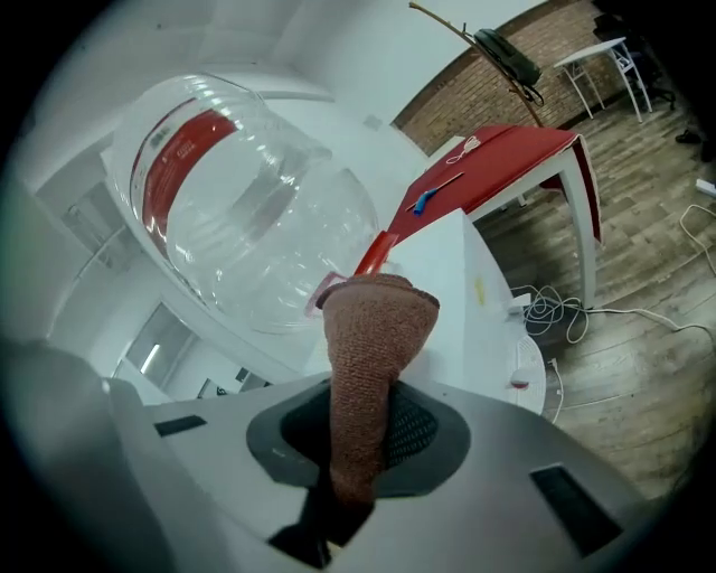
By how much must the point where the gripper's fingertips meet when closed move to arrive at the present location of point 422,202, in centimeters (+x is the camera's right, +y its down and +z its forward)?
(25.8, -40.4, 52.3)

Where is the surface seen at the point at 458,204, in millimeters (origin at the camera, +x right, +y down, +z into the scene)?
(272, -233, 408)

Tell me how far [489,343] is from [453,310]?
0.168 ft

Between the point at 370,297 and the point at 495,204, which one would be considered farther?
the point at 495,204

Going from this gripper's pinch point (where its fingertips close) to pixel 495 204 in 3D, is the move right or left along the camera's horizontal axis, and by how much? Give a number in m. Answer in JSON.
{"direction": "right", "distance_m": 0.345}

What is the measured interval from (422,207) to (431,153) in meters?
1.979

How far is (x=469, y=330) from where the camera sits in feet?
0.323

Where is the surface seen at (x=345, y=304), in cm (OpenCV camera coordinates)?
(-0.9, 1.0, 9.1)

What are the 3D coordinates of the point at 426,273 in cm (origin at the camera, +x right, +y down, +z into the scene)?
(6.7, -1.4, 16.5)

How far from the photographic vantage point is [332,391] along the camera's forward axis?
78 mm

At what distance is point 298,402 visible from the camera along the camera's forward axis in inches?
2.46

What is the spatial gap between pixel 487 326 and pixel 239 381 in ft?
18.182

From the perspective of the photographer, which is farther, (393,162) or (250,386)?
(250,386)

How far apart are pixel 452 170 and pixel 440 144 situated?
174.4cm

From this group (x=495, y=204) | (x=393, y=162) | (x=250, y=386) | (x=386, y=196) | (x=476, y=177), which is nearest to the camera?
(x=495, y=204)

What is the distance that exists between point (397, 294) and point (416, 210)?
634 mm

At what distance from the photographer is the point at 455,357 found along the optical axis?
0.286ft

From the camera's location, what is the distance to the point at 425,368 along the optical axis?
9.8cm

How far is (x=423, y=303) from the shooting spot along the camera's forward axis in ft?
0.308

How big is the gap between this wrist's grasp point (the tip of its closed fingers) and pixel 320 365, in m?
0.129

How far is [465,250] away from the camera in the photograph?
146 mm

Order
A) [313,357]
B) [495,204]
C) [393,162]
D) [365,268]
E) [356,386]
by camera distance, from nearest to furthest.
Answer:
1. [356,386]
2. [365,268]
3. [313,357]
4. [495,204]
5. [393,162]

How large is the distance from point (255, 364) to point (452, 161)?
2.609 metres

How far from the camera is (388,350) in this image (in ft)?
0.262

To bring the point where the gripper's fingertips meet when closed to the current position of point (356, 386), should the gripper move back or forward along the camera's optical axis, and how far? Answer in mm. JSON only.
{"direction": "back", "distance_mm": 33}

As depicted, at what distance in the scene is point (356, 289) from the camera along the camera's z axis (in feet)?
0.307

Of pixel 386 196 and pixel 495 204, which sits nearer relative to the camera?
pixel 495 204
